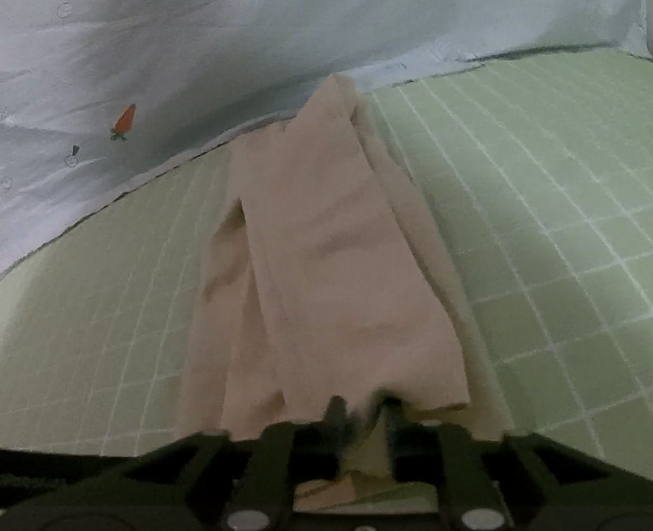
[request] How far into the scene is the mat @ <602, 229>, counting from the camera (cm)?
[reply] I'd estimate 25.1 cm.
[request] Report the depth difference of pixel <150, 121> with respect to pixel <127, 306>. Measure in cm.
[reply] Close to 21.9 cm.
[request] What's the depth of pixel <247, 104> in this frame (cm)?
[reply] It's about 58.8 cm away.
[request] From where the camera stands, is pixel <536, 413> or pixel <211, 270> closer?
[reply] Pixel <536, 413> is nearer.
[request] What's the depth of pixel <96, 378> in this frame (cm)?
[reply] Roughly 30.1 cm from the viewpoint.
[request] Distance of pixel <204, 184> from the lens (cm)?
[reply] Roughly 50.7 cm.
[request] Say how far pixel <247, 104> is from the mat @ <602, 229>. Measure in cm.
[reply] About 52.4 cm.
